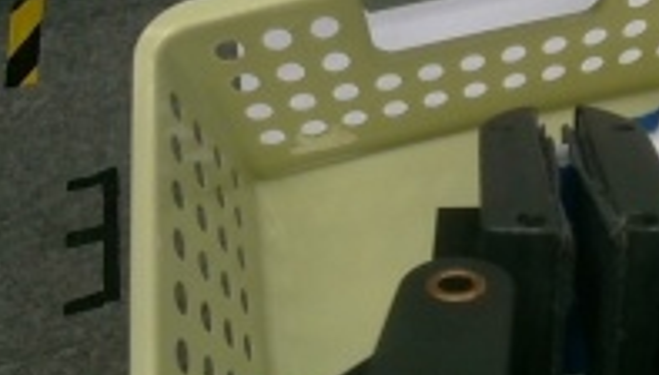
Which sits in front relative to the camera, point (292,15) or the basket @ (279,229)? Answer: point (292,15)
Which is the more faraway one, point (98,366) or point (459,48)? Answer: point (98,366)
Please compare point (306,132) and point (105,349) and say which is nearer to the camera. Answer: point (306,132)
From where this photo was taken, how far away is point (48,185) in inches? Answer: ~42.6 in
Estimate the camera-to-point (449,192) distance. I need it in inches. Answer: ~10.5 in
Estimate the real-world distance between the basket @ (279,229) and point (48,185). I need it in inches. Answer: ~34.7 in
